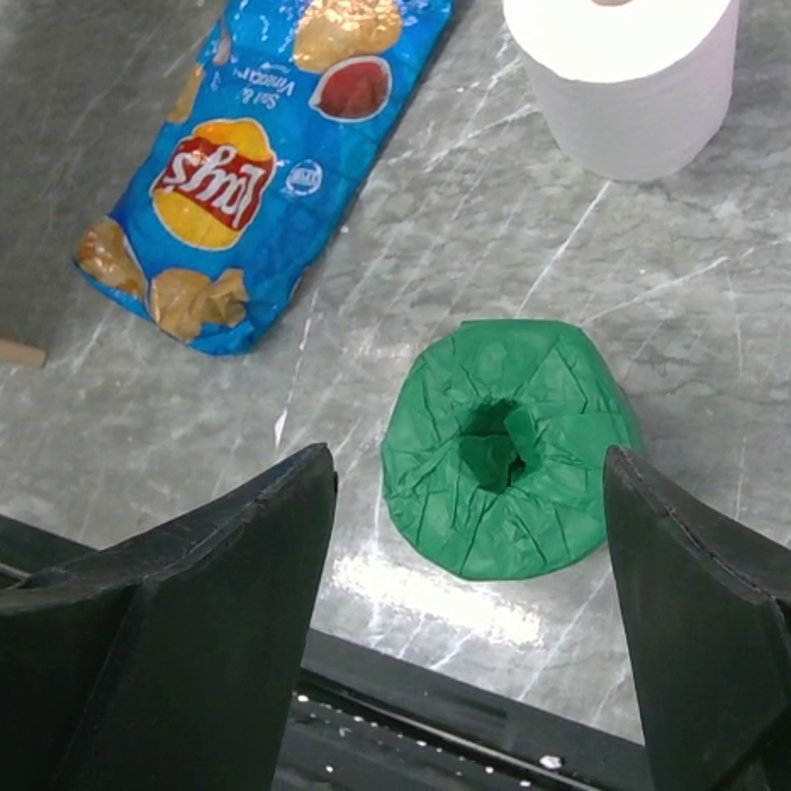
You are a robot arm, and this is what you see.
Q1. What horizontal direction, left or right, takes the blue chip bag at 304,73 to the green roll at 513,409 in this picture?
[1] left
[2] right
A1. 2

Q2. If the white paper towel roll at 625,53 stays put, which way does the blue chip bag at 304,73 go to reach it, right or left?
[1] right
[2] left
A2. 1

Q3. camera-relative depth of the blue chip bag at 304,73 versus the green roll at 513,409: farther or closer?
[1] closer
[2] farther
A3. 2

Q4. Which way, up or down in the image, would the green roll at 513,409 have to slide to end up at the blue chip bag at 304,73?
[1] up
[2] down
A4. 1

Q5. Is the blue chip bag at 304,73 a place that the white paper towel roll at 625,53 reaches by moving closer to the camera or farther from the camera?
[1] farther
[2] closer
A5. 1

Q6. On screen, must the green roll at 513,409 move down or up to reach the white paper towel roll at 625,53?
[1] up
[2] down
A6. 1

